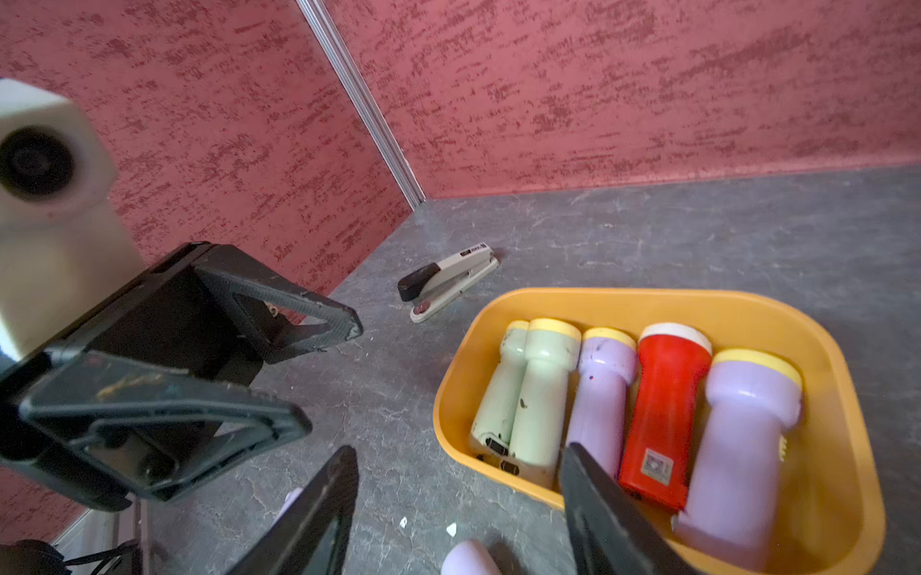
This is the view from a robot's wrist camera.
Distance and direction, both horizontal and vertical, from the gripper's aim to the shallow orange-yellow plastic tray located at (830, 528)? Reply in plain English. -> 183 mm to the right and 84 mm down to line up with the shallow orange-yellow plastic tray.
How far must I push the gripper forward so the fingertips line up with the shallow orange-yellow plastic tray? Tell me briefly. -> Still 30 mm.
